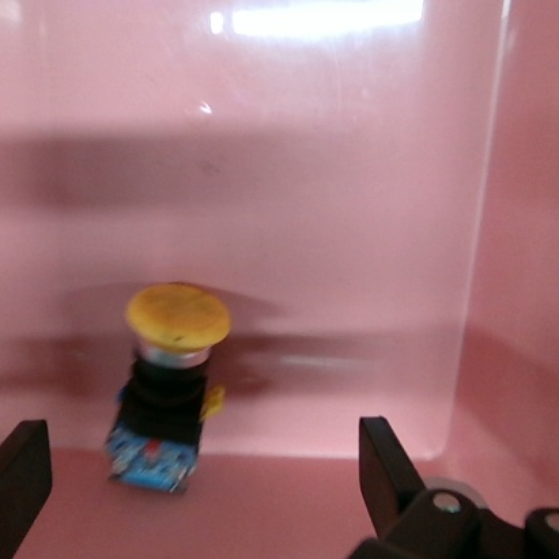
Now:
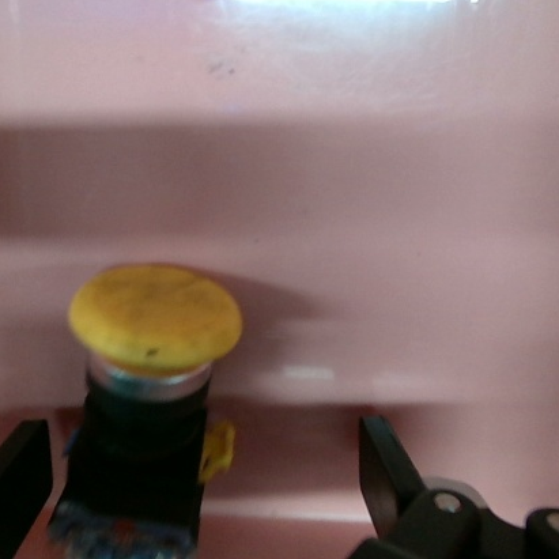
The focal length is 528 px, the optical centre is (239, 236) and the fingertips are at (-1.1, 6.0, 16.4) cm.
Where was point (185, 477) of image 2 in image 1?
[192, 416]
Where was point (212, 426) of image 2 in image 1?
[210, 387]
